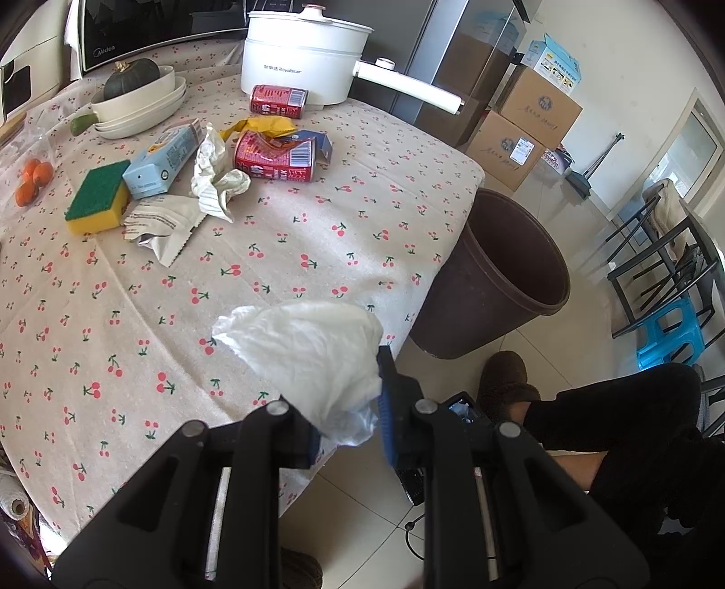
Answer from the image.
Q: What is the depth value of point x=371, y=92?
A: Its depth is about 0.582 m.
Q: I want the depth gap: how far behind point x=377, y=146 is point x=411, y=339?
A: Just about 0.204 m.
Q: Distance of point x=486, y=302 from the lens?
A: Roughly 0.376 m.
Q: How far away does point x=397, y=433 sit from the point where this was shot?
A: Looks like 0.068 m.
